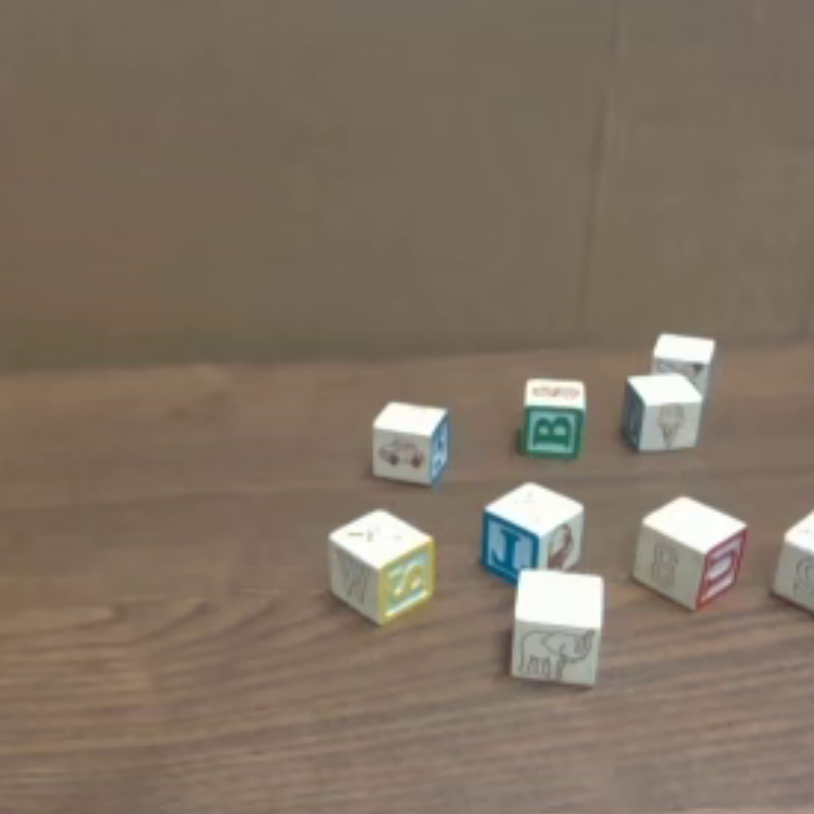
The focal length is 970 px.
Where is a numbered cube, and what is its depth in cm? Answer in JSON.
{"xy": [380, 546], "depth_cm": 38.0}
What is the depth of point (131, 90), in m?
0.559
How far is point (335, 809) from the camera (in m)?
0.306
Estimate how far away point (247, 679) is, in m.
0.360
